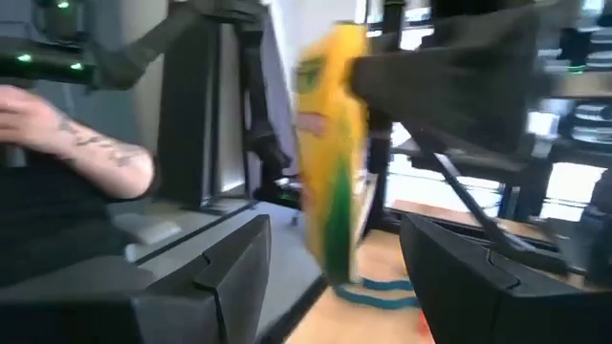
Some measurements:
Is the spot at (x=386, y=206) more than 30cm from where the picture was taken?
yes
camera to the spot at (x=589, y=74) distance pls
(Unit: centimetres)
12.2cm
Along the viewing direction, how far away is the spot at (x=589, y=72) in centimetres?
12.2cm
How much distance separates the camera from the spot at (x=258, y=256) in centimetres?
8.5cm
